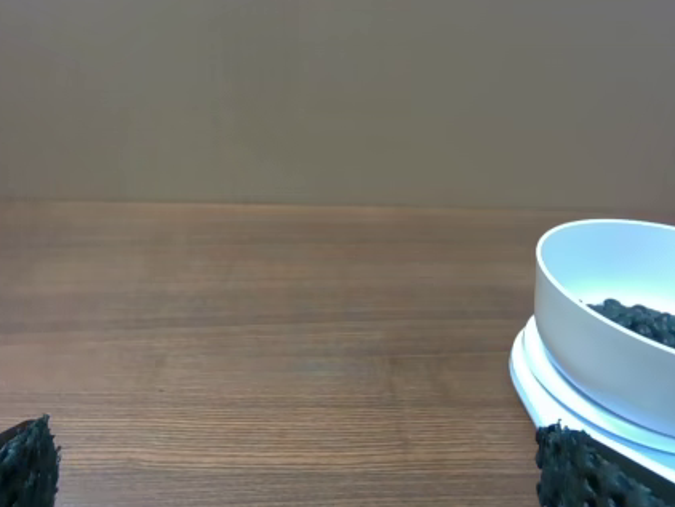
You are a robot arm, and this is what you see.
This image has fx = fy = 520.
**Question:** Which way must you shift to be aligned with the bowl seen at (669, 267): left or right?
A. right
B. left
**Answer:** A

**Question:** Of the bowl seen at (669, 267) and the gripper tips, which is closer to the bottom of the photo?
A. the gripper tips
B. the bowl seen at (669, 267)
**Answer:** A

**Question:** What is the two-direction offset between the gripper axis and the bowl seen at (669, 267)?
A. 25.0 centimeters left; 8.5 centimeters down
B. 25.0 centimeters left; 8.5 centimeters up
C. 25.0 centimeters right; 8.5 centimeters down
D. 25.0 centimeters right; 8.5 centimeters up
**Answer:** C

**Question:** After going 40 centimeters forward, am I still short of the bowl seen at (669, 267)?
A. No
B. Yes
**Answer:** A

